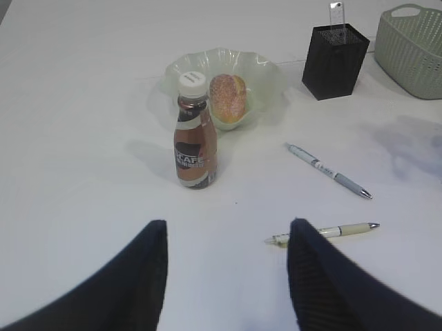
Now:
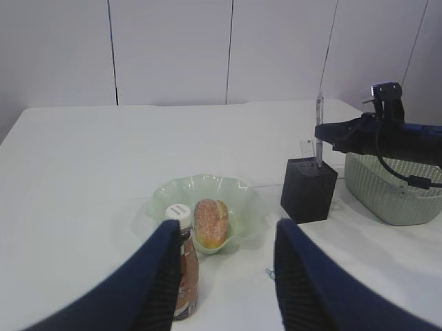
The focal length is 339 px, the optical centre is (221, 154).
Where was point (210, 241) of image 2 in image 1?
[228, 116]
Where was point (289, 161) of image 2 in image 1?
[314, 29]
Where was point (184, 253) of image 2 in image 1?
[200, 123]
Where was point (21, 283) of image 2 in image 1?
[44, 157]
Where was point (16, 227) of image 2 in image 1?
[30, 105]
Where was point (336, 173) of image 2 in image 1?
[368, 41]
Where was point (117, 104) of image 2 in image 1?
out of view
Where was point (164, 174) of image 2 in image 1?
[176, 51]
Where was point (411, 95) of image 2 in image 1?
out of view
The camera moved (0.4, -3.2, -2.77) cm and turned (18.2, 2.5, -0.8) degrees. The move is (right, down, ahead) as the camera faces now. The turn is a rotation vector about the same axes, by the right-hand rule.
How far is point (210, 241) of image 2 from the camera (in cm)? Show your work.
In image 1: (228, 116)
Lens distortion: small
Without the rotation = (228, 116) rotated by (-18.2, -2.5, 0.8) degrees = (213, 225)
Parallax in y = 225 - 241 = -16 px
Pixels from centre = 225 - 154 = 71 px
Depth = (focal length * move down - pixels from centre * move ahead) / parallax = (339 * (-3.2) - 71 * (-2.77)) / (-16) = (-1084.8 - (-196.67)) / (-16) = -888.13 / (-16) = 55.5 cm
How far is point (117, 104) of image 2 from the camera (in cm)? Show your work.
In image 1: out of view, so can't triangulate
Estimated depth: about 122.3 cm
